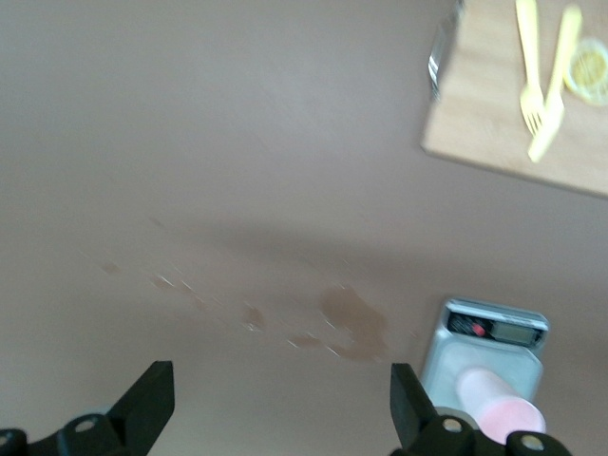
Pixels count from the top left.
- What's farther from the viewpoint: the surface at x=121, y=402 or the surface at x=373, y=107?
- the surface at x=373, y=107
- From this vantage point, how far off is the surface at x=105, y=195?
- 19.2 inches
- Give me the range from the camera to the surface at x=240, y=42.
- 17.6 inches
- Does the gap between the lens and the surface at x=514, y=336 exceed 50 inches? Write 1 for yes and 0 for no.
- 0
